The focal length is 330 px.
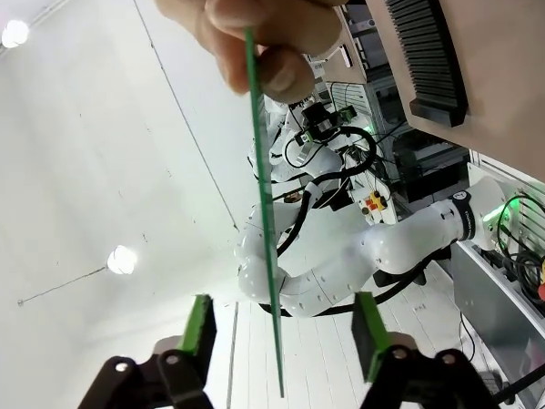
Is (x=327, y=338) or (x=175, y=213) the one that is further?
(x=175, y=213)

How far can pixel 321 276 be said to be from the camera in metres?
0.774

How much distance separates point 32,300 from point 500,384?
211.98 inches

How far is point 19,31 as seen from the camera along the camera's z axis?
2420 millimetres

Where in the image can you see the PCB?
(266, 217)

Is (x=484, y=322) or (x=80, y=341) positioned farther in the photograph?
(x=80, y=341)

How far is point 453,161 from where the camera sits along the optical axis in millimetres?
1903

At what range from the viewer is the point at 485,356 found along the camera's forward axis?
973 mm

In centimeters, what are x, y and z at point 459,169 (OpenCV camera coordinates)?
(132.9, -25.6, 205.9)

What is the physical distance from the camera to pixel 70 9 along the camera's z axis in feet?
11.999

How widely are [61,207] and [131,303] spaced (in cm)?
209.7

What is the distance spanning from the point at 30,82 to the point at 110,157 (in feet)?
6.410

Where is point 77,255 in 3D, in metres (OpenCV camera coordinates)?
(-3.485, 0.882, 5.101)

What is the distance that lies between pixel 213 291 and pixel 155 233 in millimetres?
1540

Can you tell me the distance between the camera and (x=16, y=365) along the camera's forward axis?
3.051 m

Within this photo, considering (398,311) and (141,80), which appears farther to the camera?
(141,80)

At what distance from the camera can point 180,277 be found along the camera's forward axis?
17.266 feet

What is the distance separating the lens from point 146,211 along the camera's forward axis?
513.4 centimetres
